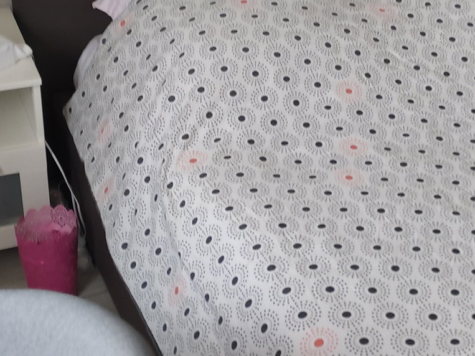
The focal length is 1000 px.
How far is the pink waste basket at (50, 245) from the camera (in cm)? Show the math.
Opposite edges: (46, 205), (46, 290)
True span ≈ 20.4 cm
Span in pixels = 290 - 205 = 85 px
Distance from the camera = focal length × true span / span in pixels = 1000 × 20.4 / 85 = 240.0 cm
